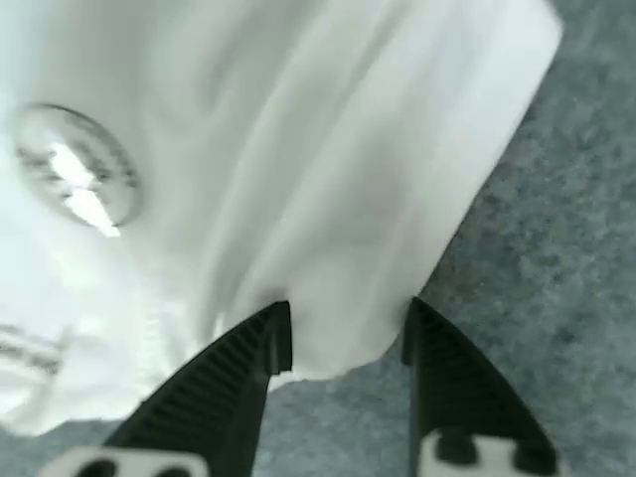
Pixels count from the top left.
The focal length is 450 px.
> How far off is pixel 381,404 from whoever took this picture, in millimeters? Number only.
151
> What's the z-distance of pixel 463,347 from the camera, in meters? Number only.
0.126
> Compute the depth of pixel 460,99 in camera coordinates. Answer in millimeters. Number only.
131
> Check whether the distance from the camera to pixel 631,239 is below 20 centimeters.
yes
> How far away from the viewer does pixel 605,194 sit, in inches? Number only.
4.8
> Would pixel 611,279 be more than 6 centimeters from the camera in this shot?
yes
